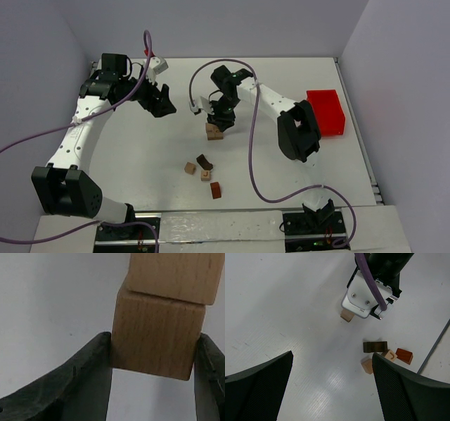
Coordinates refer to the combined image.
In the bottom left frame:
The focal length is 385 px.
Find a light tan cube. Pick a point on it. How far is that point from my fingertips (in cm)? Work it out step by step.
Where the fingertips would meet: at (152, 341), depth ≈ 14.9 cm
Light tan cube: at (155, 338), depth ≈ 13.3 cm
Ahead = object depth − fingertip depth = 13.3 − 14.9 = -1.6 cm
Right of the fingertips ≈ 0.1 cm
Down from the fingertips ≈ -0.3 cm
Straight-line distance = √(ahead² + right² + down²) = √((-1.6)² + 0.1² + (-0.3)²) = 1.6 cm
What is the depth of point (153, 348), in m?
0.135
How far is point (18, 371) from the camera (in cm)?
23.0
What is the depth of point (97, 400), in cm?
11.5
